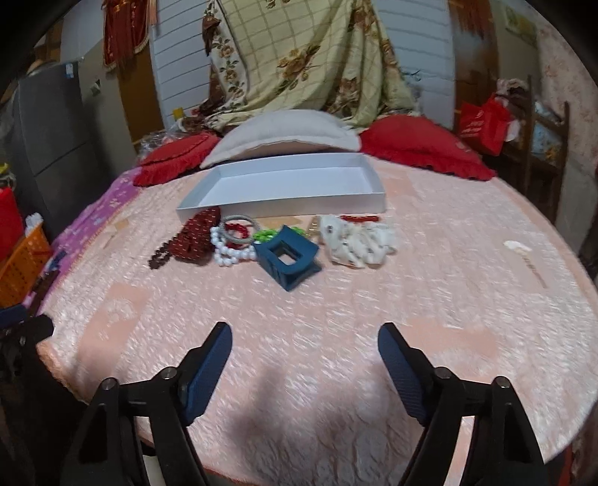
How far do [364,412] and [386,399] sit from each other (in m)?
0.019

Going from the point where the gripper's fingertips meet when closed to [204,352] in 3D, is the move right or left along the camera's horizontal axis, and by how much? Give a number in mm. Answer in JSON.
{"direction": "left", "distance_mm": 41}

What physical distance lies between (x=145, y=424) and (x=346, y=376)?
0.179 m

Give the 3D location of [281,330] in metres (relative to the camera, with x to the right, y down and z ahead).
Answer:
(-0.017, 0.057, 0.197)

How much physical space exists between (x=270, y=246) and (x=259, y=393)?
154mm

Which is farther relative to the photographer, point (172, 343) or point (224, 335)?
point (172, 343)

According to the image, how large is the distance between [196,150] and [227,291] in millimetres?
538

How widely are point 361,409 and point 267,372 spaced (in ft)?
0.258

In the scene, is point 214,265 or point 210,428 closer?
point 210,428

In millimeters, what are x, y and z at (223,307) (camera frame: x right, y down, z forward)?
(-79, 42, 222)

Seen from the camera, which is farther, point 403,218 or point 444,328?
point 403,218

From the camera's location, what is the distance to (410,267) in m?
0.236

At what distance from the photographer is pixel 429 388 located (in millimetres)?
62

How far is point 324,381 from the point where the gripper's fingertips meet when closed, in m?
0.062

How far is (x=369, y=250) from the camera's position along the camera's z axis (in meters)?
0.236

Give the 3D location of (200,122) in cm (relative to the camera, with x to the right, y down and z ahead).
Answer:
(-51.0, -72.6, 91.8)

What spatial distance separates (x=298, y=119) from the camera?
519mm

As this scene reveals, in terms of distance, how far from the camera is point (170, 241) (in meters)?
0.281

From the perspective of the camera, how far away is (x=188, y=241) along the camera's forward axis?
26.4 centimetres

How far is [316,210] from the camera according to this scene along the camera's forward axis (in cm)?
32.6

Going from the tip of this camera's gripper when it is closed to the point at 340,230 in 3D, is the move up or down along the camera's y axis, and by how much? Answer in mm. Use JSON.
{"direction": "up", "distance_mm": 74}

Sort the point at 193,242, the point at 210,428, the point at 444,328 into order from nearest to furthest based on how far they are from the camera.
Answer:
the point at 210,428
the point at 444,328
the point at 193,242

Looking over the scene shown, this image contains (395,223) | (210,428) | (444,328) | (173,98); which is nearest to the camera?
(210,428)

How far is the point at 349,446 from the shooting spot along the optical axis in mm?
119

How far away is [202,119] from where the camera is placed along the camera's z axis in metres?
0.927

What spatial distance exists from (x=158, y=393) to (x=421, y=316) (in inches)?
8.17

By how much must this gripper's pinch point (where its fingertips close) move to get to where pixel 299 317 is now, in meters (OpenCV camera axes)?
(-0.003, 0.010, 0.077)
